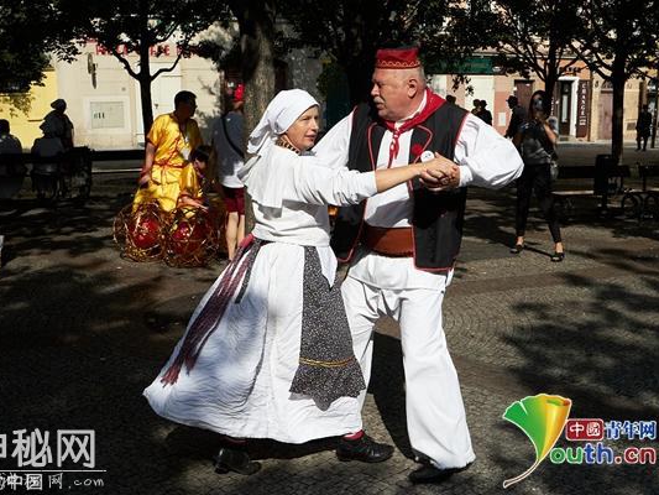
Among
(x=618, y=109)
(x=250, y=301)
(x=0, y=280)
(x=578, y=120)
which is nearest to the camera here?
(x=250, y=301)

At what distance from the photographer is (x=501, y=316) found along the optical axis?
6949 mm

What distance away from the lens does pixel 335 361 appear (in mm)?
3901

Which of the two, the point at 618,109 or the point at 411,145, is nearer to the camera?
the point at 411,145

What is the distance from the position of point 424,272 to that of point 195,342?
1.11m

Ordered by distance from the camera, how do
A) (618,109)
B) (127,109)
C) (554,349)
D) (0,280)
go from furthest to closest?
(127,109)
(618,109)
(0,280)
(554,349)

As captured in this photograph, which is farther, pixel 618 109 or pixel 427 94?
pixel 618 109

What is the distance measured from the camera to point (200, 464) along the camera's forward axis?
4069mm

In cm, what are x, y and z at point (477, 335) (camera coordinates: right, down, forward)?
(112, 67, 635)

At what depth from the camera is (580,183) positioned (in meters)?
17.8

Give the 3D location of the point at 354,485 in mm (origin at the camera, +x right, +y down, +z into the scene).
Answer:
(112, 1079, 3821)

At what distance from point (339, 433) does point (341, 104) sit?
31.8 metres

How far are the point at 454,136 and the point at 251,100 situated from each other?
117 inches

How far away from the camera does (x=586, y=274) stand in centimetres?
862

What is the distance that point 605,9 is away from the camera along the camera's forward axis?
1759cm

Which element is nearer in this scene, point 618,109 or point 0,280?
point 0,280

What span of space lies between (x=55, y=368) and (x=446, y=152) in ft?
10.3

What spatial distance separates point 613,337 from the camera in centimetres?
635

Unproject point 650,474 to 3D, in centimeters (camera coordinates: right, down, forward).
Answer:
(149, 105, 393)

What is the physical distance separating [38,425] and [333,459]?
1621 millimetres

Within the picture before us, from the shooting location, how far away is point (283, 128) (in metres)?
3.86

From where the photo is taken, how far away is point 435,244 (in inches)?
155

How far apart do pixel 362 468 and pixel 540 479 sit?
2.71 feet
